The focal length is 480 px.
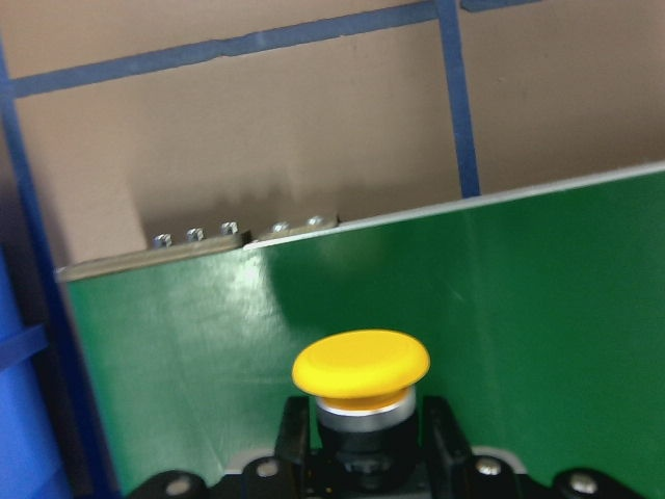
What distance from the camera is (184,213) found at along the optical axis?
0.26m

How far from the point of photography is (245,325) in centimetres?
20.4

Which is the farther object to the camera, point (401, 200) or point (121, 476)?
point (401, 200)

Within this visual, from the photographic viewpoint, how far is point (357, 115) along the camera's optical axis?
0.839 ft

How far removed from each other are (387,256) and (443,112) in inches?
3.95

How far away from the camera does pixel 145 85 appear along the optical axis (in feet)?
0.84

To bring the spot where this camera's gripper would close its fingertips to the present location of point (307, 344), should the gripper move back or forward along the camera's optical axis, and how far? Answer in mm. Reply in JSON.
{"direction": "forward", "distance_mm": 45}

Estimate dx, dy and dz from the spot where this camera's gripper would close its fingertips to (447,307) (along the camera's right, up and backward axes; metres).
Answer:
(0.035, 0.034, -0.043)

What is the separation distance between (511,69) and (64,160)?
24.3 centimetres

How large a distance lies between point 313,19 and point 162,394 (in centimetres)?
19.7

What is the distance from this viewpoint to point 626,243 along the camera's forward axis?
0.653ft

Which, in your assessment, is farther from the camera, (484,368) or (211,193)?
(211,193)

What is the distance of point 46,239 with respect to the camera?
0.875ft

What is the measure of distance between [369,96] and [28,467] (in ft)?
0.87

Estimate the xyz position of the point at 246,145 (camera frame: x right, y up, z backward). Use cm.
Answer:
(-4.7, 5.7, -25.8)

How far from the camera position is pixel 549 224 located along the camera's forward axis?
0.20 metres

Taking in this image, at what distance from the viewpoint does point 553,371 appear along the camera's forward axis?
0.21 metres

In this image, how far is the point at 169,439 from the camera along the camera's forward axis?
0.695 ft

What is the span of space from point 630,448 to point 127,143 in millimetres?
285

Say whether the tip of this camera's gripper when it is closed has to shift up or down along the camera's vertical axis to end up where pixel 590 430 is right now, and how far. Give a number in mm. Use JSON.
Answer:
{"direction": "down", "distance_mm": 21}

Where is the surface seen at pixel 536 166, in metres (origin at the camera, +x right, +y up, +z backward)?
(0.108, 0.045, -0.258)

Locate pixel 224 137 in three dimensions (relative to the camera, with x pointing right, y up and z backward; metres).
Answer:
(-0.059, 0.061, -0.258)

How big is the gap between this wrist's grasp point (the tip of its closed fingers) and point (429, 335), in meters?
0.06

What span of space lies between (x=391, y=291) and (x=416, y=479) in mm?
98

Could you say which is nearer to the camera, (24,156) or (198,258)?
(198,258)
